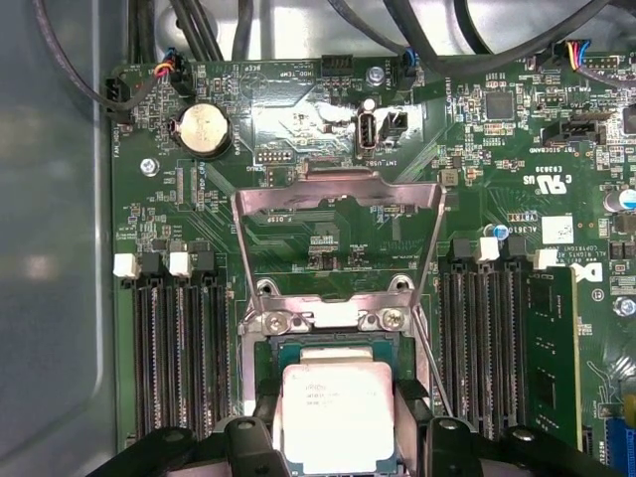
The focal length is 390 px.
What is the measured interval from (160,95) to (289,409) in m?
0.137

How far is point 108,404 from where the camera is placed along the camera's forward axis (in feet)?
0.519

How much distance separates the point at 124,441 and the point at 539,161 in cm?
20.8

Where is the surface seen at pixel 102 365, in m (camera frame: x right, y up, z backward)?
(-0.086, -0.048, -0.155)

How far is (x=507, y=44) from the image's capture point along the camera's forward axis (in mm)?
179

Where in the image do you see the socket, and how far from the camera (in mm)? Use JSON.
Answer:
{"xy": [333, 318], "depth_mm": 157}

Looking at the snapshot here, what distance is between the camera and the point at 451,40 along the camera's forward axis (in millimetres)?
178

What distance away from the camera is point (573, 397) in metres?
0.130

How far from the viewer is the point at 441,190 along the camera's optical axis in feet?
0.528

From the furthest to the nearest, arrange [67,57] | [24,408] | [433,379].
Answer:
[433,379]
[67,57]
[24,408]

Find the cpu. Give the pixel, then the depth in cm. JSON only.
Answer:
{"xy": [339, 408], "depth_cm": 14.4}

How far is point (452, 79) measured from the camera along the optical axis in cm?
16.5

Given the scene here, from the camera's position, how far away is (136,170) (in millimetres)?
163

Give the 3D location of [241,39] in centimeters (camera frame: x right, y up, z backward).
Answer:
(-3.5, 9.3, -17.9)

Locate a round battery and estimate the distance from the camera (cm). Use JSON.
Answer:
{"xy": [206, 130], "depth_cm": 15.8}

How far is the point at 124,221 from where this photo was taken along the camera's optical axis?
163 millimetres

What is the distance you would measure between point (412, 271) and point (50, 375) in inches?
5.33

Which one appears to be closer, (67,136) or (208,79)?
(67,136)

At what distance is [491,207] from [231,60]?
0.133m

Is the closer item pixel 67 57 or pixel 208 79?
pixel 67 57
